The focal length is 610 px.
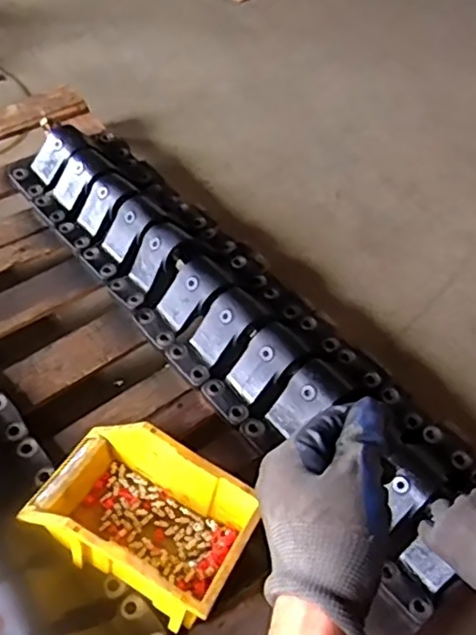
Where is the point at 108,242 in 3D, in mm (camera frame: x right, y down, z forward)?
(-218, -125, 1022)

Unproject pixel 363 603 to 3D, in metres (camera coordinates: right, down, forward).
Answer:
(0.066, 0.150, 0.317)

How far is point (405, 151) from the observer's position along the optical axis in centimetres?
157.3

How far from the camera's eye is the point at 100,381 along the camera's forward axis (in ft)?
3.39

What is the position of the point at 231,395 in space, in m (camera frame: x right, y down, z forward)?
(-0.010, 0.113, 0.882)

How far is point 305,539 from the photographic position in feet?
1.08

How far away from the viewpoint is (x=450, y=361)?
1101 mm

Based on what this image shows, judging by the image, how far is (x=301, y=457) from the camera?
1.190 ft

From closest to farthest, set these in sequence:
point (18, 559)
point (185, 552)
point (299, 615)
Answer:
point (299, 615)
point (18, 559)
point (185, 552)

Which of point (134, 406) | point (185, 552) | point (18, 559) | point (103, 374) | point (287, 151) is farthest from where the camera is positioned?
point (287, 151)

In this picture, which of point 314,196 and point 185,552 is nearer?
point 185,552

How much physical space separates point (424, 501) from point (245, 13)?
1558mm

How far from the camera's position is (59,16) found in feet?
5.51

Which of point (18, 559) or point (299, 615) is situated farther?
point (18, 559)

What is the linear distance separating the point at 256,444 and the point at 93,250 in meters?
0.44

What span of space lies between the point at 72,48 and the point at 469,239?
1095 mm

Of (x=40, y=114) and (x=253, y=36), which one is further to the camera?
(x=253, y=36)

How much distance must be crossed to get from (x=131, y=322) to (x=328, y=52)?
1.15 meters

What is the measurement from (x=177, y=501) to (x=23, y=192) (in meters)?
0.67

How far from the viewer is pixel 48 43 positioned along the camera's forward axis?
159.6cm

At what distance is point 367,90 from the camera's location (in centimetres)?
168.5

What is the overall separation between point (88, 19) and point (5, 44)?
0.23 meters

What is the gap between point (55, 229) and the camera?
3.535ft
